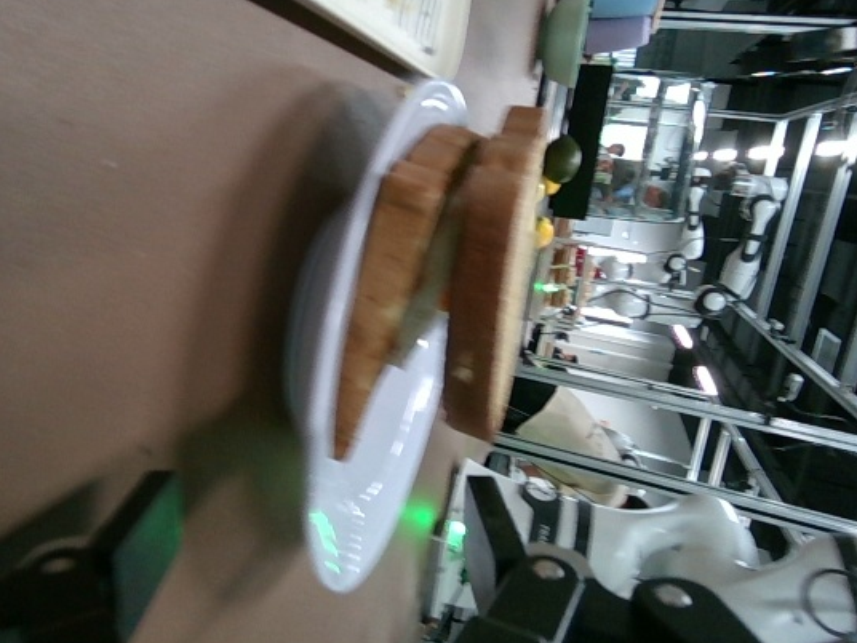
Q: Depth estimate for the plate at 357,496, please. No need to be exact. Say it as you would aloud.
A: two hundred seventy-five millimetres
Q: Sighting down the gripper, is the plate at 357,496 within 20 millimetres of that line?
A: no
